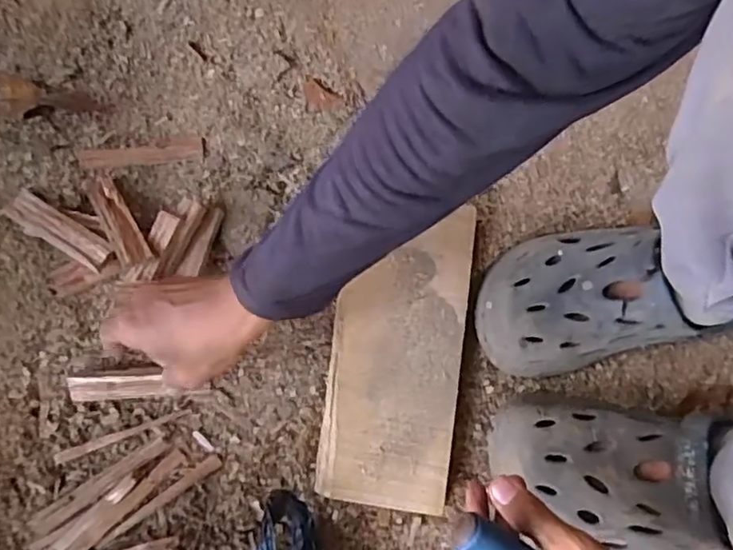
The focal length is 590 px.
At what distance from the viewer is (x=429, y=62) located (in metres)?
0.33

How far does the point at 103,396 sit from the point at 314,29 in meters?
0.42

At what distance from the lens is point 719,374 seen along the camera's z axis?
53.9 cm

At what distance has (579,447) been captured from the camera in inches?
18.08

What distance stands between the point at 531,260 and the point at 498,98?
0.23 metres

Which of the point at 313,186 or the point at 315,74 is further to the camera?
the point at 315,74

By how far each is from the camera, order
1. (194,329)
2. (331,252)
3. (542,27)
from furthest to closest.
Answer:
1. (194,329)
2. (331,252)
3. (542,27)

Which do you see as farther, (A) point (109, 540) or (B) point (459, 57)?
(A) point (109, 540)

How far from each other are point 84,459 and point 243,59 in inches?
16.26

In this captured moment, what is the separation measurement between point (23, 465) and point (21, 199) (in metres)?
0.23

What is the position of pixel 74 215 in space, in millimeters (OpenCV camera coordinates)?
(-267, -55, 549)

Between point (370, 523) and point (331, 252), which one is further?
point (370, 523)

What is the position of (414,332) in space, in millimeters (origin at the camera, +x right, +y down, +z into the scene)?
(41, 50, 504)

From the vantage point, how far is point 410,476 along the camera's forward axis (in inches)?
18.55

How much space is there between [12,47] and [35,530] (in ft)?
1.56

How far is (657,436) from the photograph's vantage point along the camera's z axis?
45.1 centimetres

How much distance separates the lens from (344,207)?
0.36 m

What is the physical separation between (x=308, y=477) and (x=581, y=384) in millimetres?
257

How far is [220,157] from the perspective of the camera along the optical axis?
587 mm

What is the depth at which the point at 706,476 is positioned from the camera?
41.4 centimetres

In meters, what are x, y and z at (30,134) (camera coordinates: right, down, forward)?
(-0.327, -0.137, 0.585)

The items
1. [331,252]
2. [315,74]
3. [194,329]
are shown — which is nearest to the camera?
[331,252]

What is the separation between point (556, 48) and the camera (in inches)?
11.36
